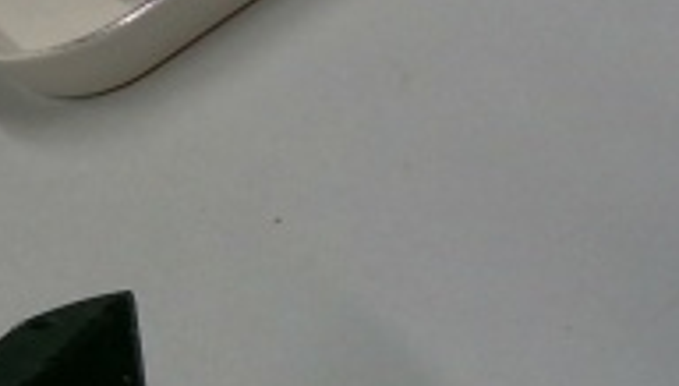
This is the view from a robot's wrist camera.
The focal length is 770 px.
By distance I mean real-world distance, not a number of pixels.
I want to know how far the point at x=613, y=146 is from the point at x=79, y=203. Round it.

11 cm

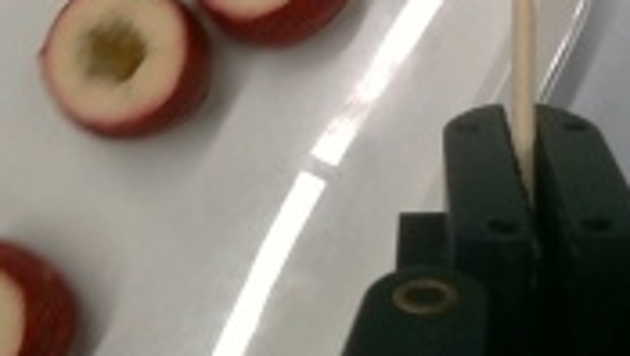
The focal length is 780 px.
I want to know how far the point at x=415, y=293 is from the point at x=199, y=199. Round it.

9 cm

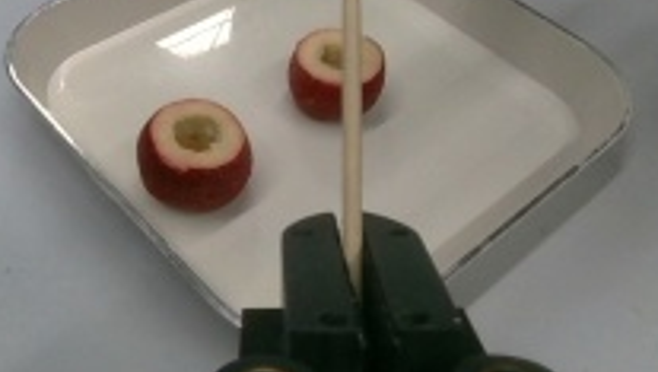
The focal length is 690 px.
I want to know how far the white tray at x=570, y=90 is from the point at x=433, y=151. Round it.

5 cm

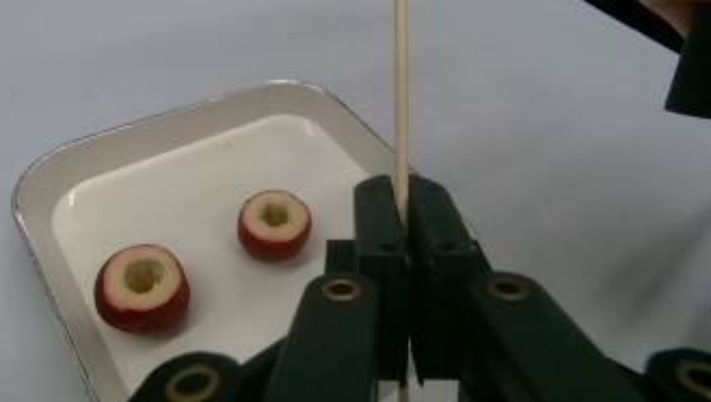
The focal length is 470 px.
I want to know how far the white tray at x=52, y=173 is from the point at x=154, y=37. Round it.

13 cm

